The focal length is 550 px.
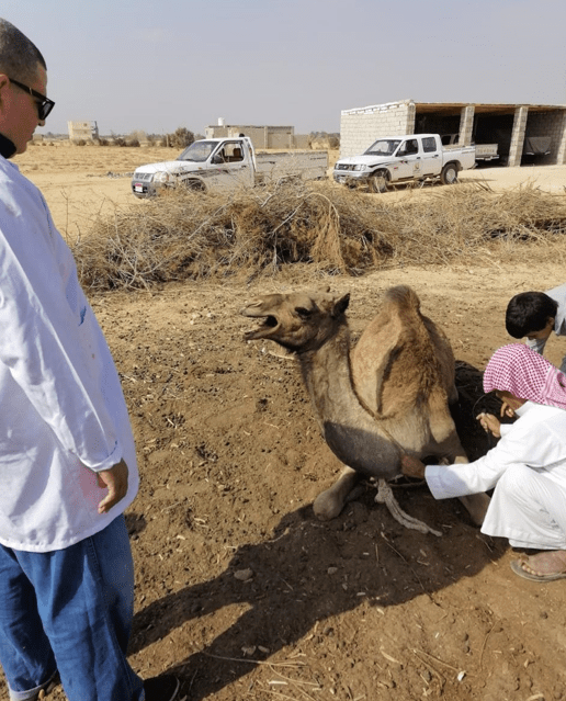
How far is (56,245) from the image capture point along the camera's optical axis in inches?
72.1

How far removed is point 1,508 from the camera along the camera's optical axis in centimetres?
190

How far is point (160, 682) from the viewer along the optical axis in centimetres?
257

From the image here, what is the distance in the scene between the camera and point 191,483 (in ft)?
13.3

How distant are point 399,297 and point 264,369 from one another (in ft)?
5.38

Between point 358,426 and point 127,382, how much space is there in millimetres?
2682

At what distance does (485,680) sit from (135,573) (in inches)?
80.5

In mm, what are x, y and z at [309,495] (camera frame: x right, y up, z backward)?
(197, -1064, -3999)

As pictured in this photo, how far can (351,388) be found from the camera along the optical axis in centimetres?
379

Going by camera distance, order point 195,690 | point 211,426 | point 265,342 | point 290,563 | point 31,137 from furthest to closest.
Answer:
point 265,342 → point 211,426 → point 290,563 → point 195,690 → point 31,137

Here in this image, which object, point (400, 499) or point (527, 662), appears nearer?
point (527, 662)

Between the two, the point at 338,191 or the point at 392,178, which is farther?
the point at 392,178

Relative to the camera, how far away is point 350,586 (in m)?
3.19

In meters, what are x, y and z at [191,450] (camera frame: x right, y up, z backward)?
(-0.74, -0.81, -4.39)

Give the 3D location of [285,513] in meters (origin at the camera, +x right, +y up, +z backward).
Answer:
(0.02, -1.15, -3.83)

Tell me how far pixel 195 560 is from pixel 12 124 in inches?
105

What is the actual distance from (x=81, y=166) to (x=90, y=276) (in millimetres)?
24452

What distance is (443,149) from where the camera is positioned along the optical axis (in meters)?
22.0

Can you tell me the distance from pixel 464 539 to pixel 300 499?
1146mm

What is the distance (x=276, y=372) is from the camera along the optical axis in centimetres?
550

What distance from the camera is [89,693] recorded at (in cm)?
217

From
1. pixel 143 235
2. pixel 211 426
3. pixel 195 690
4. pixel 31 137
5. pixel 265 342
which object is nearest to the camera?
pixel 31 137

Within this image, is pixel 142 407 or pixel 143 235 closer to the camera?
pixel 142 407
